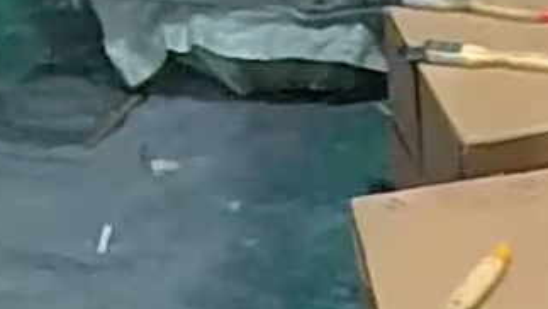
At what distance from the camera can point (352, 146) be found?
135.4cm

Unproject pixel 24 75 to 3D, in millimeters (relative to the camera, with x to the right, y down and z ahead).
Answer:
(-320, -101, 1534)

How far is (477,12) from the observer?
1.021m

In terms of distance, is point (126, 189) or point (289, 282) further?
point (126, 189)

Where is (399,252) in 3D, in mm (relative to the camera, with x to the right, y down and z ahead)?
(83, 64, 774)

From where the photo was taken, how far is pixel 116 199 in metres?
1.285

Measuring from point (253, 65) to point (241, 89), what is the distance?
3.5cm

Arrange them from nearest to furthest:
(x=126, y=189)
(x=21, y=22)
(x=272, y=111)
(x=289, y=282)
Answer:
1. (x=289, y=282)
2. (x=126, y=189)
3. (x=272, y=111)
4. (x=21, y=22)

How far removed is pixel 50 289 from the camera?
115.1 cm

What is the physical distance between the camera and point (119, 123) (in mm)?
1399

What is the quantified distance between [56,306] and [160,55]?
0.384 meters

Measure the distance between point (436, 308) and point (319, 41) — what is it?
64.4cm

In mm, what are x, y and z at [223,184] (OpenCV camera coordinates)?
(-56, 33, 1304)

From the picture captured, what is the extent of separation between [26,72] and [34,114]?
13.8 cm

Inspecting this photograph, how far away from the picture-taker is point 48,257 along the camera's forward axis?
1191mm

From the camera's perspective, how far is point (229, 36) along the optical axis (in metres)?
1.379

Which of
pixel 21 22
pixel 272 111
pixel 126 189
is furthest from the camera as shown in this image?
pixel 21 22

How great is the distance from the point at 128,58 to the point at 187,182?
20.4cm

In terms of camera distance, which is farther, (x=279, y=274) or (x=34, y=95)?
(x=34, y=95)

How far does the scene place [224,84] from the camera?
1.431 m

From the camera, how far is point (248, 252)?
120.4cm

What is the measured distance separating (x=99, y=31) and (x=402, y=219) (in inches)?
28.60
